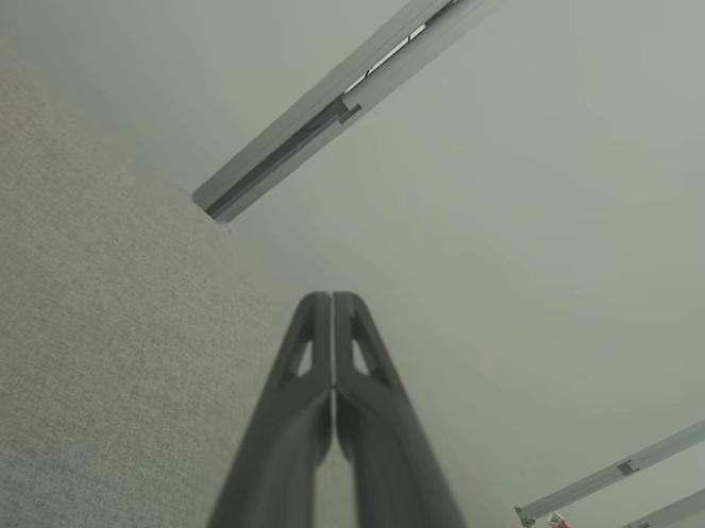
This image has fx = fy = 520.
**Identify whichever of the spot at pixel (x=570, y=428) and the spot at pixel (x=542, y=134) lies farther from the camera.**
the spot at pixel (x=570, y=428)

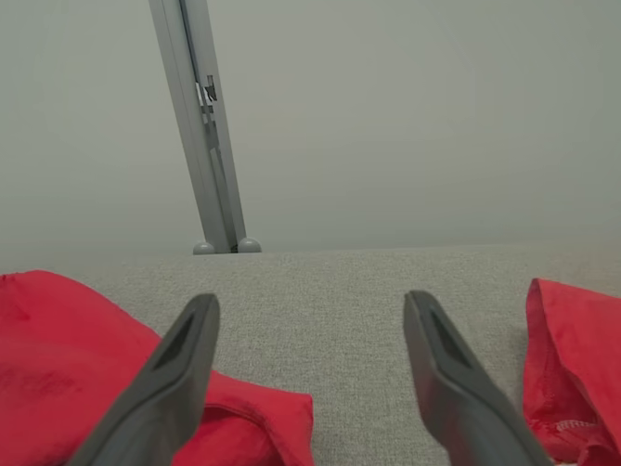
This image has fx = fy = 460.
**Identify whichever of the spot at pixel (x=7, y=213) and the spot at pixel (x=329, y=416) lies farther from the camera.**
the spot at pixel (x=7, y=213)

